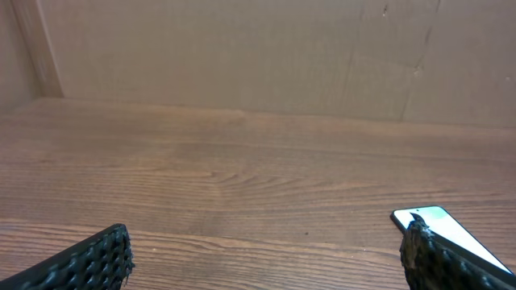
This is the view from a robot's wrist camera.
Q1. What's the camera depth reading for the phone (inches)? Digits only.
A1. 12.7

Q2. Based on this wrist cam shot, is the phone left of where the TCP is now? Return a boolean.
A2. False

